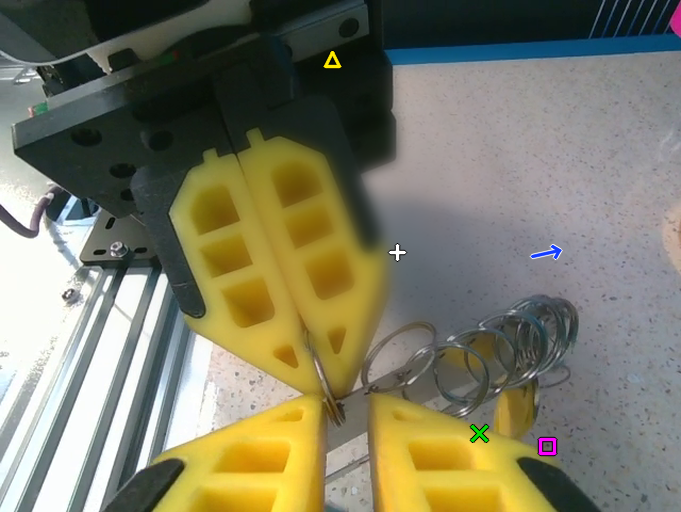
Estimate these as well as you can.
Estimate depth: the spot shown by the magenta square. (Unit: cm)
24.3 cm

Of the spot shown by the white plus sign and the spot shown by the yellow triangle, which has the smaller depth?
the spot shown by the yellow triangle

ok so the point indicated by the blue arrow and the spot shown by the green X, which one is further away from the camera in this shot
the point indicated by the blue arrow

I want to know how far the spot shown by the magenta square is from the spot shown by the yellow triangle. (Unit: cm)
24.1 cm

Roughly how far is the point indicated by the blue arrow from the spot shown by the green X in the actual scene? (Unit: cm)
31.2 cm

